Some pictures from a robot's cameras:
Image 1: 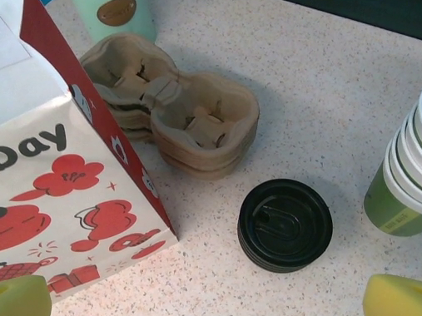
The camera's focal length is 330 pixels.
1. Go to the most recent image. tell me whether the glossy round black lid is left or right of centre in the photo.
right
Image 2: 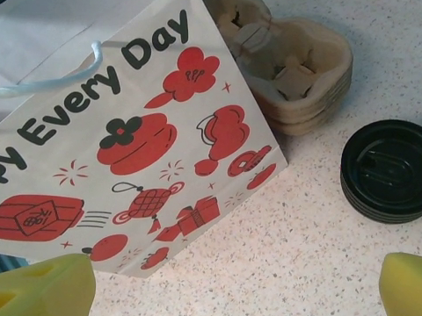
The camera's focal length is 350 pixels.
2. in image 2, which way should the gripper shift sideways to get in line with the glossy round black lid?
right
